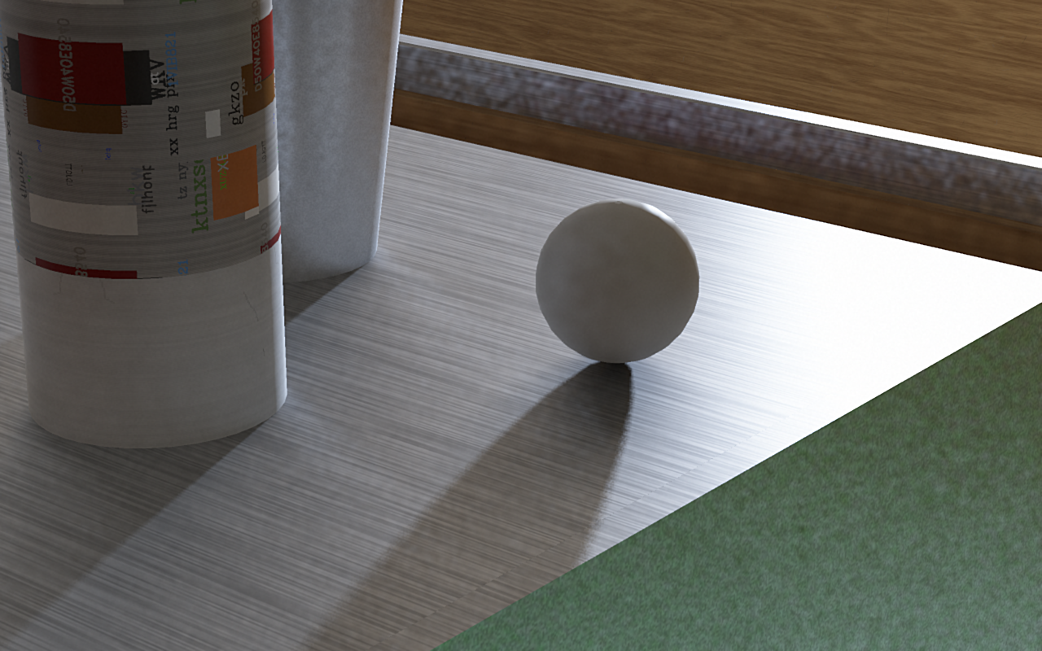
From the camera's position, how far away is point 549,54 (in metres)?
4.385

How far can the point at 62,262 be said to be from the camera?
499 mm

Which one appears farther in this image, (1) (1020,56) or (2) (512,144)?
(1) (1020,56)

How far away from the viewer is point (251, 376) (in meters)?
0.517

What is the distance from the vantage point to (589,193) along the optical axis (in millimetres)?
690

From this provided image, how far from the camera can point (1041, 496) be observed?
0.627 metres

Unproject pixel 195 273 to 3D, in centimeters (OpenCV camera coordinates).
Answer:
(-7.1, -1.1, 49.9)

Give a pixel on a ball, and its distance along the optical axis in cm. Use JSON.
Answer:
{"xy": [617, 281], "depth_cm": 53.5}

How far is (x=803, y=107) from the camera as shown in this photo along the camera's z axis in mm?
4016

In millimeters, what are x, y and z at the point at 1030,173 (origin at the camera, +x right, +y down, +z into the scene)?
(168, -50, 757)

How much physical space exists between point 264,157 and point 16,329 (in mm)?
109

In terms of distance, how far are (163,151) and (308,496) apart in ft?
0.261

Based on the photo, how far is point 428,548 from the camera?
46.3cm

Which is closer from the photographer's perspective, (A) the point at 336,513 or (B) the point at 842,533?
(A) the point at 336,513

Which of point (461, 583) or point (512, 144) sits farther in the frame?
point (512, 144)

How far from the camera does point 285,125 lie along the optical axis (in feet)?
1.947

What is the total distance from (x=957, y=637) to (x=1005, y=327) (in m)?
0.084

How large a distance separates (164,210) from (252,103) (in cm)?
3.1
